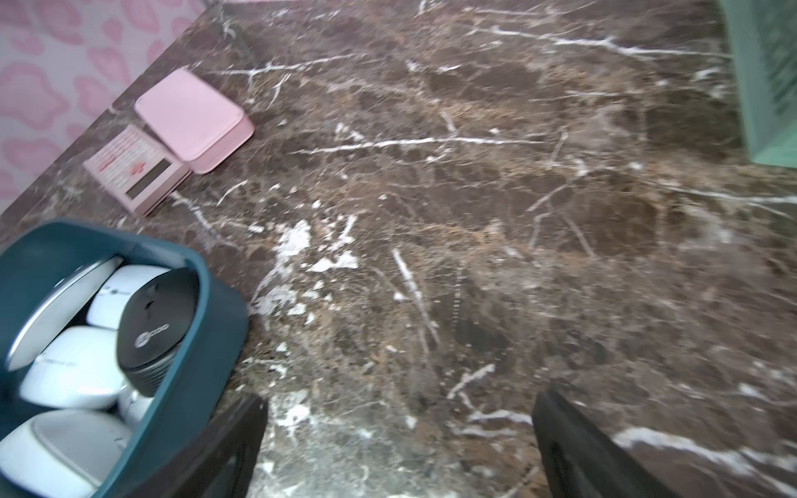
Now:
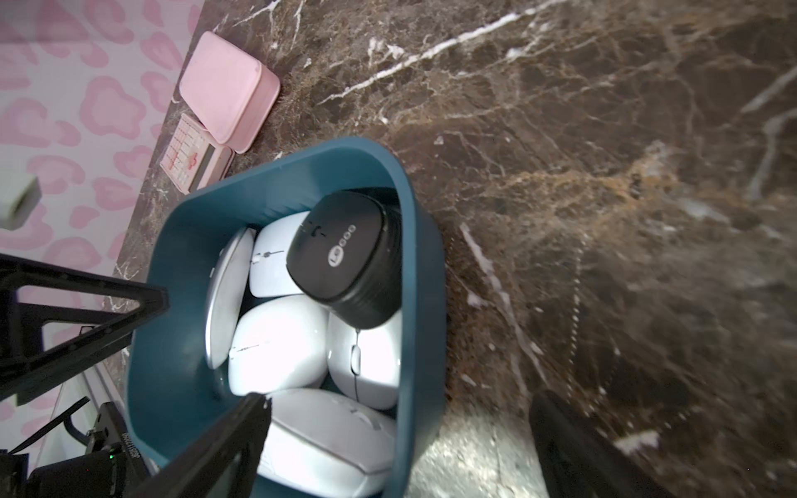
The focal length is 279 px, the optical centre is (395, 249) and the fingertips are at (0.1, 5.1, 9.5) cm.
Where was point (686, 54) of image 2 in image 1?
[508, 181]
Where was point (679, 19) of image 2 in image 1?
[507, 165]
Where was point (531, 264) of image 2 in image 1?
[434, 275]
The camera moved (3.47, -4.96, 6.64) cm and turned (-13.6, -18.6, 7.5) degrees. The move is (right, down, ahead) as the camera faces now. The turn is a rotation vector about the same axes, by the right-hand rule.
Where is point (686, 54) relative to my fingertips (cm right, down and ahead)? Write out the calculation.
Match in image 1: (508, 181)
Lens distortion: small
Without the rotation = (508, 181) rotated by (13.6, 18.6, -7.5) degrees = (638, 51)
Disparity in x = 638 - 686 = -48 px
Pixels from centre = 638 - 395 = 243 px
Depth = (focal length * move right - pixels from centre * move ahead) / disparity = (279 * 3.47 - 243 * 6.64) / (-48) = (968.13 - 1613.52) / (-48) = -645.39 / (-48) = 13.4 cm
Right of the camera: about 14.0 cm
Down from the camera: about -8.8 cm
From the fingertips = (right, down, depth) - fingertips = (14.0, -8.8, 13.4) - (0.1, 5.1, 9.5) = (13.9, -13.9, 3.9) cm
Between the fingers? no
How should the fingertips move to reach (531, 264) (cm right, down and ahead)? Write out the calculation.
Match in image 1: (434, 275)
Lens distortion: small
Without the rotation = (434, 275) rotated by (13.6, 18.6, -7.5) degrees = (534, 195)
Disparity in y = 195 - 264 = -69 px
Pixels from centre = 195 - 249 = -54 px
Depth = (focal length * move down - pixels from centre * move ahead) / disparity = (279 * (-4.96) - (-54) * 6.64) / (-69) = (-1383.84 - (-358.56)) / (-69) = -1025.28 / (-69) = 14.9 cm
Right of the camera = (x - centre x) * depth / focal length = (531 - 395) * 14.9 / 279 = 7.3 cm
Down from the camera = (y - centre y) * depth / focal length = (264 - 249) * 14.9 / 279 = 0.8 cm
From the fingertips = (right, down, depth) - fingertips = (7.3, 0.8, 14.9) - (0.1, 5.1, 9.5) = (7.2, -4.3, 5.4) cm
Between the fingers? no
